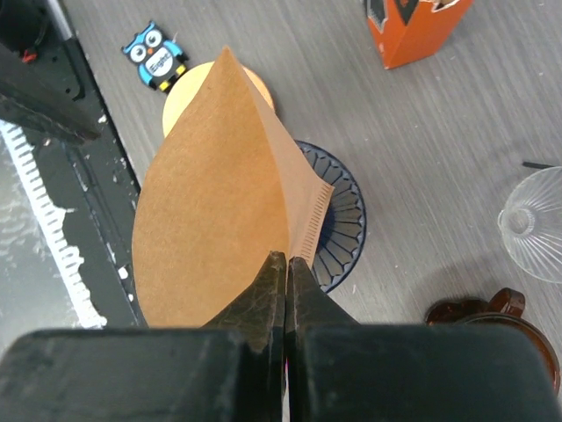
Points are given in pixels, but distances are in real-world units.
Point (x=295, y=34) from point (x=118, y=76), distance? 0.208 m
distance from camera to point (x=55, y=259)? 0.454 m
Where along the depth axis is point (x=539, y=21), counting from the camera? 0.373 m
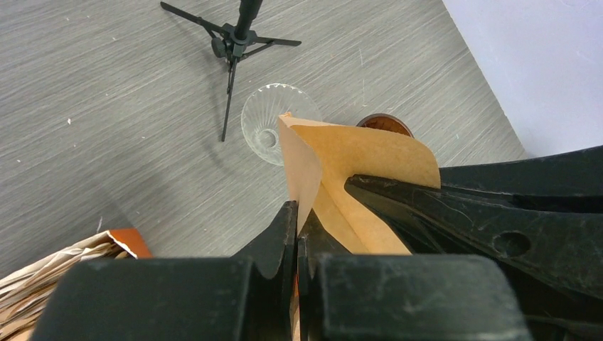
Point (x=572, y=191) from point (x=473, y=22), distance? 0.628 m
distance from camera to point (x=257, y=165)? 0.412 m
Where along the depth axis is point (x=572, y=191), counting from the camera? 0.088 m
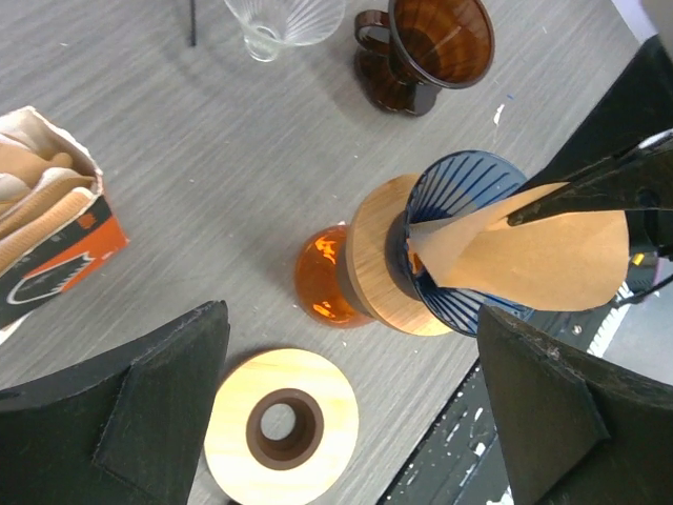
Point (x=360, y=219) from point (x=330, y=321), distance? 0.147 m
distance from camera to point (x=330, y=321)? 0.386 m
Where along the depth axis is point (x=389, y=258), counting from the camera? 0.265 m
